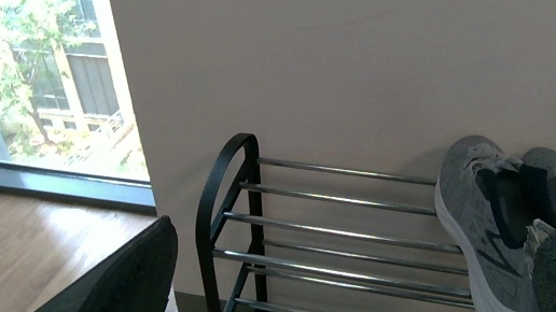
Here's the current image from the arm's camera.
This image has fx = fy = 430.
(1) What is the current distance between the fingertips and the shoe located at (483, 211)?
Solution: about 32.0 cm
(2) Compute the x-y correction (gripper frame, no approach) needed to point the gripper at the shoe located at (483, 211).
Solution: right 14.8 cm / down 17.6 cm
